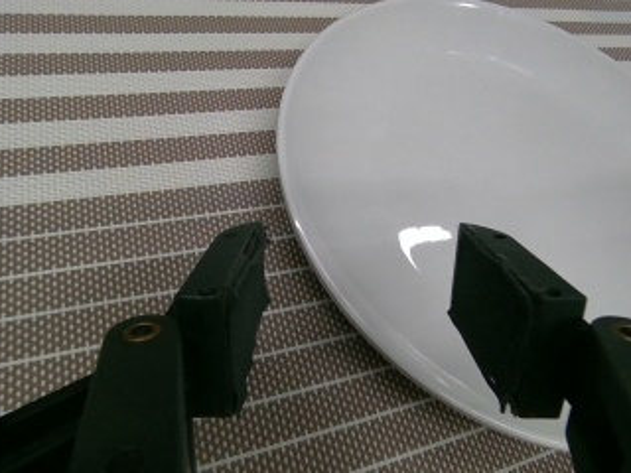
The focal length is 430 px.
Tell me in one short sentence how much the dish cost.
I can't tell its price from the photo.

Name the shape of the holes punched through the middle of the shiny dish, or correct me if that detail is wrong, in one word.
Unpunched

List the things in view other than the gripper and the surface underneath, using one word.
Plate

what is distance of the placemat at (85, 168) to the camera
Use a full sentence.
In camera coordinates, the placemat at (85, 168) has a depth of 14.8 cm.

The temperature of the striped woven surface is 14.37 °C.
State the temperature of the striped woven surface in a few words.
It is 14.37 °C.

